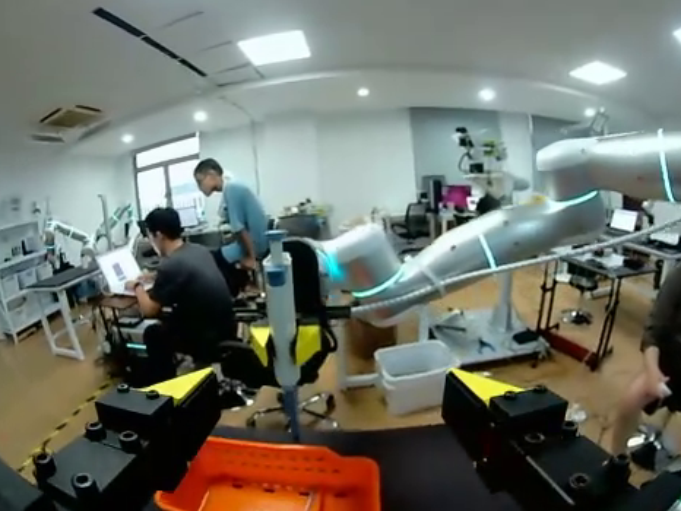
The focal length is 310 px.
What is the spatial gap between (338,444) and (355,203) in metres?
4.741

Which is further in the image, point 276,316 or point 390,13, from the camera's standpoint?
point 390,13

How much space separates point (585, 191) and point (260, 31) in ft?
8.856

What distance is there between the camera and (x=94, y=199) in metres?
4.146

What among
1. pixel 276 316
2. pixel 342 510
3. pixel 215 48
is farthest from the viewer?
pixel 215 48

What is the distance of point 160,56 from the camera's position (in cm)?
199.8

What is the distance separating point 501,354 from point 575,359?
636 mm

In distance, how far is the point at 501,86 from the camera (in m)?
3.387

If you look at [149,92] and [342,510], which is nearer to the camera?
[342,510]

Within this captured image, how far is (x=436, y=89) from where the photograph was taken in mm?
3763

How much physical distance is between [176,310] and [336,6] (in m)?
2.405

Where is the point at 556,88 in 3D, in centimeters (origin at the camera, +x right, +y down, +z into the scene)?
(298.9, -230.8, 304.2)

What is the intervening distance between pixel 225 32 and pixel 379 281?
2593 millimetres

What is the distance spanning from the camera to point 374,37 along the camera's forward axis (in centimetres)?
239.4

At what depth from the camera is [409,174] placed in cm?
500.4

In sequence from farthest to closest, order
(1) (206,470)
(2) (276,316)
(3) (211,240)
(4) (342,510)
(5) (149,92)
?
1. (3) (211,240)
2. (5) (149,92)
3. (1) (206,470)
4. (4) (342,510)
5. (2) (276,316)

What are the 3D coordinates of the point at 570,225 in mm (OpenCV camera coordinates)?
(367, -49, 393)

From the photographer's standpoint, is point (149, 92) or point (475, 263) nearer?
point (475, 263)

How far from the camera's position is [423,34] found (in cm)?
229.3

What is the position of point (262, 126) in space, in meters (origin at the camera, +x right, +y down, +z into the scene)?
(-1.316, -2.213, 4.855)

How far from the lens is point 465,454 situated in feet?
1.388

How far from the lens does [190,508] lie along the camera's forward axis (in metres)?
0.310

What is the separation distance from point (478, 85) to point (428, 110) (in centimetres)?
138.4
